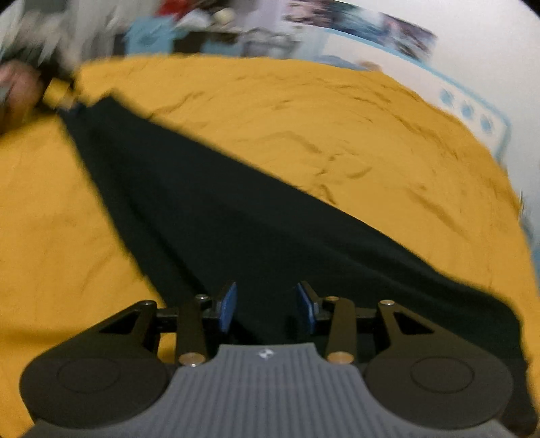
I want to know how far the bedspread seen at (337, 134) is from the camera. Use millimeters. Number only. 578
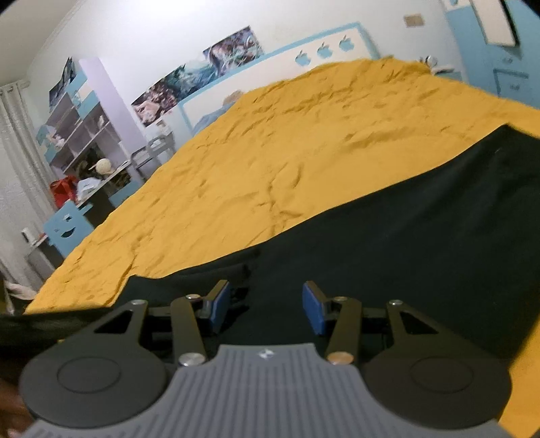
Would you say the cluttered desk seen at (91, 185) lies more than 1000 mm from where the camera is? yes
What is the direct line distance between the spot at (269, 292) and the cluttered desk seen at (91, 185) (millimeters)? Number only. 2466
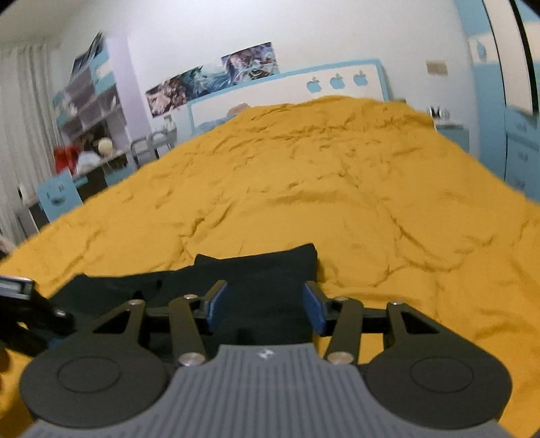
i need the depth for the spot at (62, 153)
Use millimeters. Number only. 2062
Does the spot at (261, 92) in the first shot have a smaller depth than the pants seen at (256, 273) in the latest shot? no
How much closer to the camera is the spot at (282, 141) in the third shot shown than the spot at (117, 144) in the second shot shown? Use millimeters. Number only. 877
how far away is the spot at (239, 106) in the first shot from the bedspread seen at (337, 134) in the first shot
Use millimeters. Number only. 245
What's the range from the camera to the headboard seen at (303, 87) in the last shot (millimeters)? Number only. 1604
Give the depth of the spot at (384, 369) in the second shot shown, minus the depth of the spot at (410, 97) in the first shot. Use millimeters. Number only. -1065
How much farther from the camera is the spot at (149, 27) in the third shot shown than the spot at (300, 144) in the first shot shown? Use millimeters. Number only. 1151
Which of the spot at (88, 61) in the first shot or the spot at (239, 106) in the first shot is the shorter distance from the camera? spot at (239, 106) in the first shot
